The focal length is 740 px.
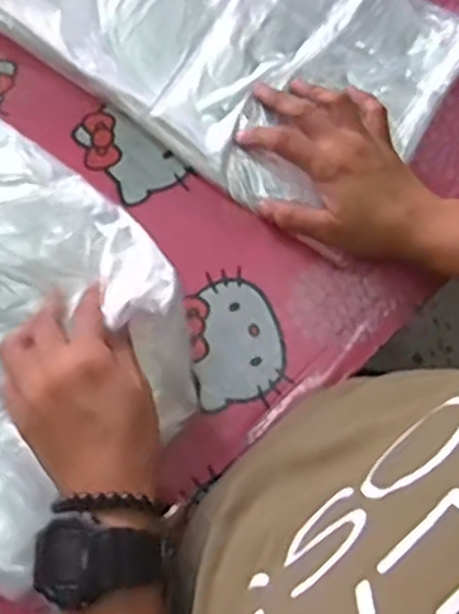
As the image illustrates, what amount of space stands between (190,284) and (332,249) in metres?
0.10

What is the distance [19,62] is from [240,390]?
0.924ft

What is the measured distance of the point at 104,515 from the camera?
38.6 cm

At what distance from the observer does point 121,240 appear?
1.579 feet

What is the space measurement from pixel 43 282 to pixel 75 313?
52 mm

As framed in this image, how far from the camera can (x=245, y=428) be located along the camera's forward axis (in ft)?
1.62

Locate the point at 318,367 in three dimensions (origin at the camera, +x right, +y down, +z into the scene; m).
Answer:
(0.058, 0.037, 0.504)

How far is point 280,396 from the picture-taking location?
499 mm

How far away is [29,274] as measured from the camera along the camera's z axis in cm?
47.7

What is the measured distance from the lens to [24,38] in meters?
0.50

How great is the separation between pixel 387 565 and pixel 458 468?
4.0cm

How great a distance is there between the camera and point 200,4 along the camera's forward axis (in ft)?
1.75

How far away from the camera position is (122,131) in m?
0.52

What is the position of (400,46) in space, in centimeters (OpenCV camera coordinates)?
(12.5, -19.4, 53.7)

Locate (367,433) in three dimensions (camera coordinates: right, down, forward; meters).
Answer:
(0.061, 0.054, 0.346)

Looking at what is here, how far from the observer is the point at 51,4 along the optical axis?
51.6 centimetres
